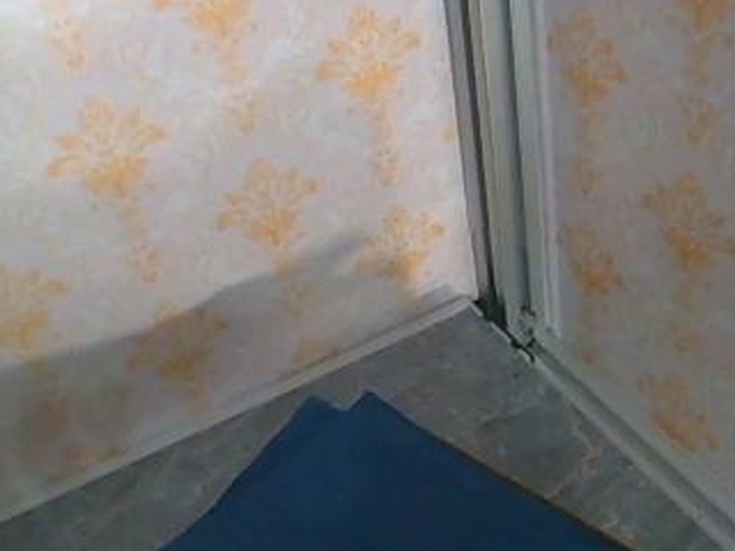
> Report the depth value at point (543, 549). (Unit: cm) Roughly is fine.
That's 33 centimetres.
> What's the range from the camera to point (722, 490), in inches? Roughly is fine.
19 inches from the camera.
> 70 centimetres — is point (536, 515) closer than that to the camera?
yes
